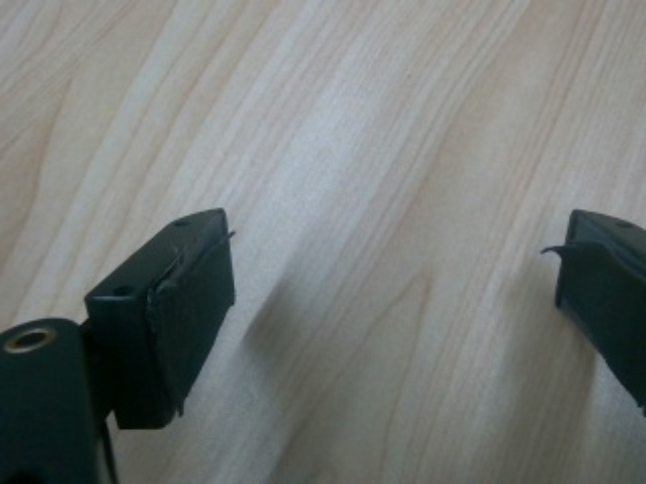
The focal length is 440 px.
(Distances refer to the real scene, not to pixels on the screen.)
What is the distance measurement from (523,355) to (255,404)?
6.3cm

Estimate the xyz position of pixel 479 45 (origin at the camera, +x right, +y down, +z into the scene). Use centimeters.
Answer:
(4.8, -6.1, 13.0)

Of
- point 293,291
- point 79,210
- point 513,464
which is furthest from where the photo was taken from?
point 79,210

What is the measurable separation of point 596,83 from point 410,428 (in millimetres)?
108

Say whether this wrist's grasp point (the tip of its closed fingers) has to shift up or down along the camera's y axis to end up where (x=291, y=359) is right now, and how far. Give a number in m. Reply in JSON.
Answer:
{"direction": "down", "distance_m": 0.026}

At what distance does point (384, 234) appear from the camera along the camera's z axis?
0.11 m

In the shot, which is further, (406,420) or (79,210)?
(79,210)

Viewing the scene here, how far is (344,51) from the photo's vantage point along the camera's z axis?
0.14 metres

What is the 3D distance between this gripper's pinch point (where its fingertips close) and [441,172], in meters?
0.03

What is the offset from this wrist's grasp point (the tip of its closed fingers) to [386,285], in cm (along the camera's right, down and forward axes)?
(-0.4, 0.9, -0.1)

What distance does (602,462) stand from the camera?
8.6 cm

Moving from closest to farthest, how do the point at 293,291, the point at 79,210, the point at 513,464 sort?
the point at 513,464 < the point at 293,291 < the point at 79,210

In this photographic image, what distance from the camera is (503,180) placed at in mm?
113

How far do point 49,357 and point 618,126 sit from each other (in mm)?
137

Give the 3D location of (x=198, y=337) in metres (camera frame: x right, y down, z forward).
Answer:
(-0.022, 0.018, 0.083)

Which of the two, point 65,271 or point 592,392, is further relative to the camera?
point 65,271

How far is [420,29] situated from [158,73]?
8.7cm

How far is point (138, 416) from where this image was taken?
0.07 metres

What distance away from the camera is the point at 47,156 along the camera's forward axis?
144mm

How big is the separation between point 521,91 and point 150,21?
128mm

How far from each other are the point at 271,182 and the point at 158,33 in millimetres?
76

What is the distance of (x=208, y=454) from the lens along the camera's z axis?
102 mm

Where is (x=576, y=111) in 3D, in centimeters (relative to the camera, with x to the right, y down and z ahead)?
(7.1, -3.7, 11.6)

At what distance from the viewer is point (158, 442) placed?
0.346ft

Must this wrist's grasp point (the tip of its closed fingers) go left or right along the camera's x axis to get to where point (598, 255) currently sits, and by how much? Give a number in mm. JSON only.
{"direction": "right", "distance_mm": 31}

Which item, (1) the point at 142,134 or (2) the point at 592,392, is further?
(1) the point at 142,134

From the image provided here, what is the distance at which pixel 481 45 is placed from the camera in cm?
13.0
